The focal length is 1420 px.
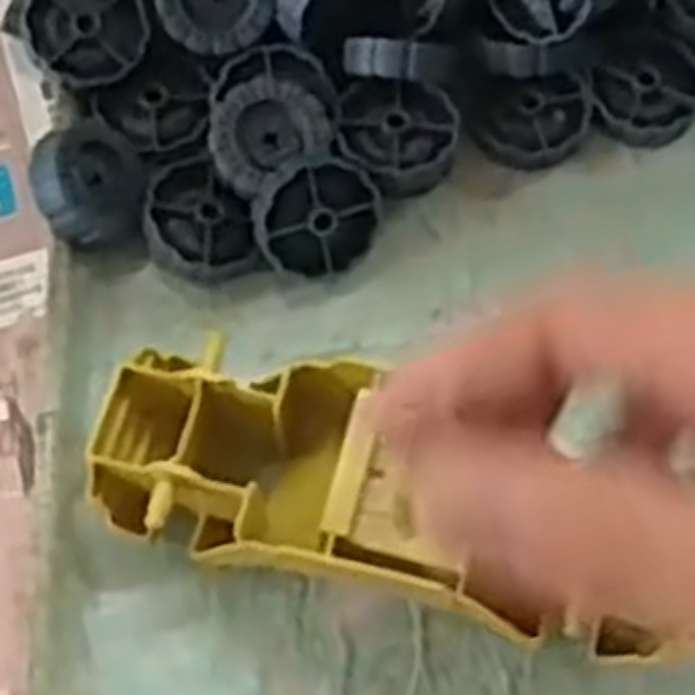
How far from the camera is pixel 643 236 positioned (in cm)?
45.5

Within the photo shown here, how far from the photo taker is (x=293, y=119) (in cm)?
44.5

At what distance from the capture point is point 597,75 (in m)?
0.468

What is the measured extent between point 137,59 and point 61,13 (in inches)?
1.10

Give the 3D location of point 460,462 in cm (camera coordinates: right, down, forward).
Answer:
(2.0, 2.0, 24.8)

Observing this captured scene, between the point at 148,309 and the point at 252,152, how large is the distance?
5.9cm

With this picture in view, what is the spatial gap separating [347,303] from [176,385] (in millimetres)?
73

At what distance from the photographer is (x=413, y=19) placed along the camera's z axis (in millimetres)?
464

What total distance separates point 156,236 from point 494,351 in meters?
0.197

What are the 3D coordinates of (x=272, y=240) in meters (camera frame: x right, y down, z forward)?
(-0.023, -0.033, 0.433)

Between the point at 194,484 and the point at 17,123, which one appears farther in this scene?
the point at 17,123

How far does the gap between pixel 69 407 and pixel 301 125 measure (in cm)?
11.3

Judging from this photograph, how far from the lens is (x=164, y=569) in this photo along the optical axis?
1.354 feet

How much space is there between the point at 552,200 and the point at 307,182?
86 mm

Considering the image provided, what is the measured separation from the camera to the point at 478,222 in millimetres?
462

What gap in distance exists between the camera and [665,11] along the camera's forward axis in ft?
1.536

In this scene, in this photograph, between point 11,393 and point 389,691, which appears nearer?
point 389,691

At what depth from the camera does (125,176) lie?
0.452m

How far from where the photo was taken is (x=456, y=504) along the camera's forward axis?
0.242m

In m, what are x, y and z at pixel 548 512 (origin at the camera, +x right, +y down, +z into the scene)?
(0.034, 0.028, 0.240)

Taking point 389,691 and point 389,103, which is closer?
point 389,691
